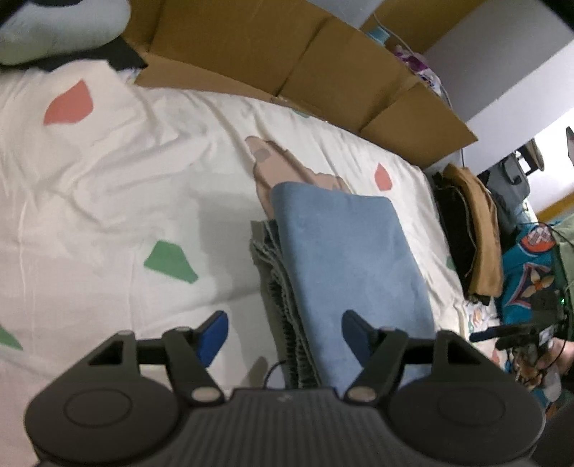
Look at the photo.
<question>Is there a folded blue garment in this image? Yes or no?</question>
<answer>Yes</answer>
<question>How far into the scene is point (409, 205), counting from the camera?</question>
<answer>48.3 centimetres</answer>
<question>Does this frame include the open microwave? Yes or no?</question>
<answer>No</answer>
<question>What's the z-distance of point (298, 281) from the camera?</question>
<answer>22.7 centimetres</answer>
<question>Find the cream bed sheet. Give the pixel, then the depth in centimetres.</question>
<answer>(107, 201), 21.4 centimetres</answer>
